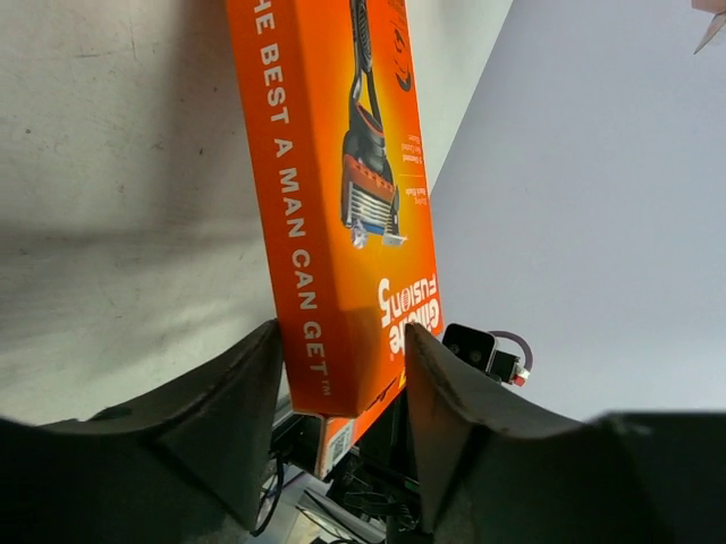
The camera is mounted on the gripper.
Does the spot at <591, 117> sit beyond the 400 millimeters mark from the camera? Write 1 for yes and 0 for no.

1

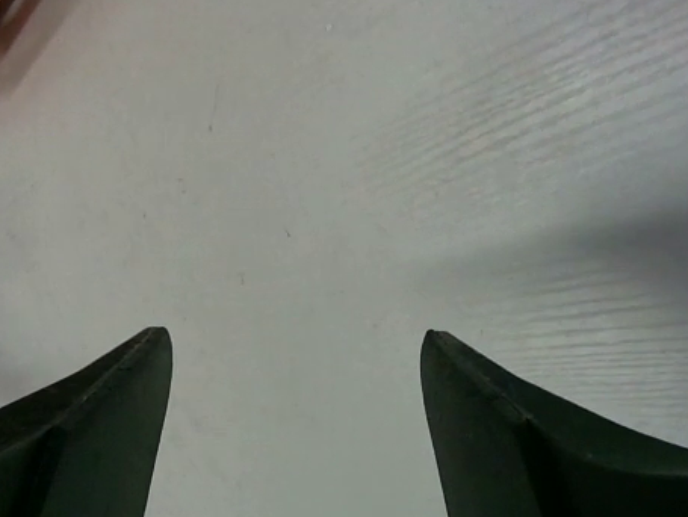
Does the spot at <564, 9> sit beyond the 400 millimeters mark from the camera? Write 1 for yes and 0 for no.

0

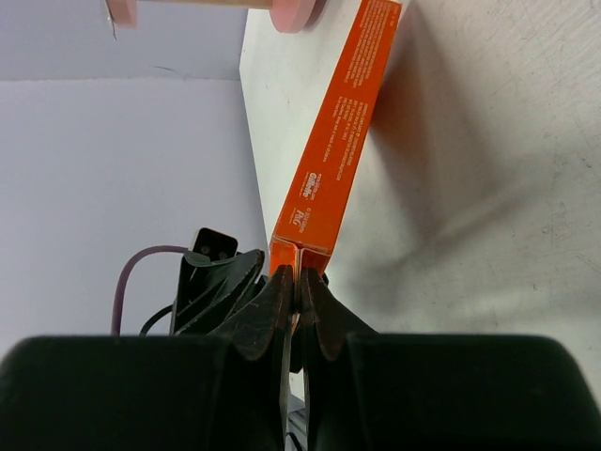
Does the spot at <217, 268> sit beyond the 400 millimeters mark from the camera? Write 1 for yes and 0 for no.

0

